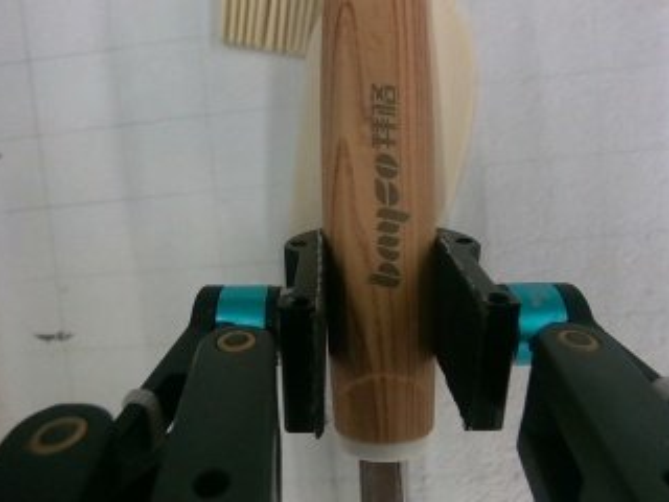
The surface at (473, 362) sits 3 inches from the camera.
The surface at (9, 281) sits 5 inches from the camera.
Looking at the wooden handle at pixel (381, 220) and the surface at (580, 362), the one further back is the wooden handle at pixel (381, 220).
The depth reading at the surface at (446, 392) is 4 inches.
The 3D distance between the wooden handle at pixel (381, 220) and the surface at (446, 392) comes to 2 inches.
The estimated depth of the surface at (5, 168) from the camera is 5 inches.
